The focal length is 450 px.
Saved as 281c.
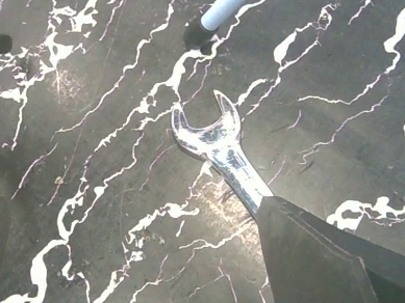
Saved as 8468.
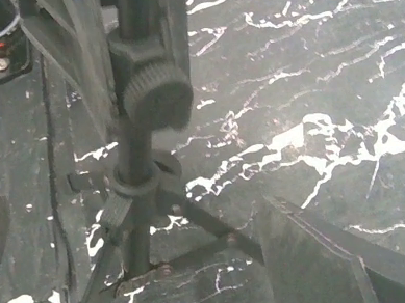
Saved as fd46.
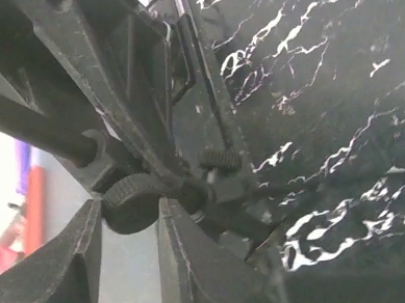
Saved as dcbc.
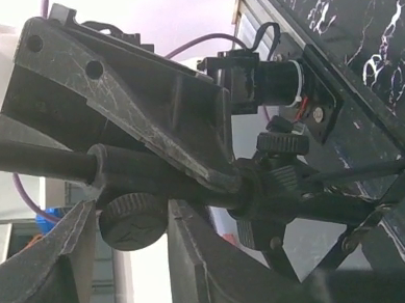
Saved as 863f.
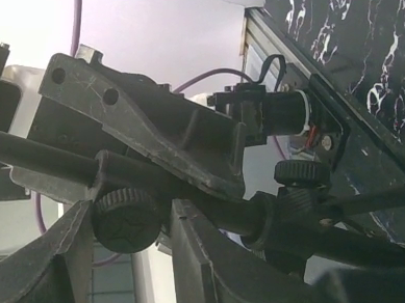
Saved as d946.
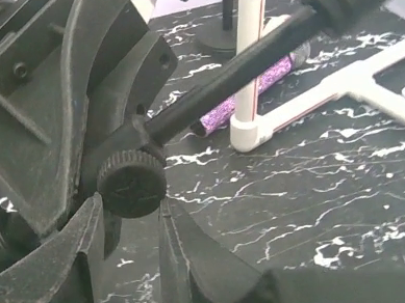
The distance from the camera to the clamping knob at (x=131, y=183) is 0.146 m.
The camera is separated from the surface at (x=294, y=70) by 0.704 m.
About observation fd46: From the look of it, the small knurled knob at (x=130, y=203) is 0.149 m from the camera.
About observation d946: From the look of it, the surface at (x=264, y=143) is 0.586 m from the camera.
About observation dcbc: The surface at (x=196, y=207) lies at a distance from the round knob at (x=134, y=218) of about 0.034 m.
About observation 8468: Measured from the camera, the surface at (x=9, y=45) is 0.543 m away.
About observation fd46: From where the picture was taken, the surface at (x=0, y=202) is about 2.257 m away.
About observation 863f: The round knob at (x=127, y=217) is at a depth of 0.139 m.
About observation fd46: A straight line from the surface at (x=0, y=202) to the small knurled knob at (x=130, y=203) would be 2.365 m long.
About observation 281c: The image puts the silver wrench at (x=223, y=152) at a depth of 0.309 m.
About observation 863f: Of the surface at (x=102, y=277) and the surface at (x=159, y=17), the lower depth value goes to the surface at (x=159, y=17).
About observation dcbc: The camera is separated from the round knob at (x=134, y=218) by 0.141 m.
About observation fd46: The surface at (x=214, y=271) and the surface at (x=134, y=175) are 0.076 m apart.
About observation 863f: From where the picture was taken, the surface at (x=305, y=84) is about 0.667 m away.
